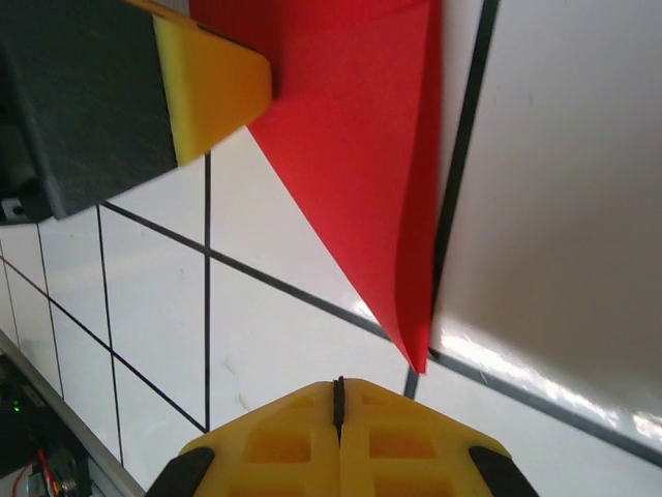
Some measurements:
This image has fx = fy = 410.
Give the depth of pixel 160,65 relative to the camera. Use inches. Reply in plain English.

The camera is separated from pixel 160,65 by 3.7 inches.

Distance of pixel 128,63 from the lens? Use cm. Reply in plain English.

Measured from the camera, pixel 128,63 is 9.3 centimetres away.

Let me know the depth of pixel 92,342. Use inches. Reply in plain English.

Seen from the camera, pixel 92,342 lies at a depth of 11.1 inches.

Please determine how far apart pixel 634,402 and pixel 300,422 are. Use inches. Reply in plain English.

In the real scene, pixel 634,402 and pixel 300,422 are separated by 2.9 inches, point to point.

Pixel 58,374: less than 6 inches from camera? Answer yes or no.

no

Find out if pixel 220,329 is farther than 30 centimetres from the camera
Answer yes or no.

no

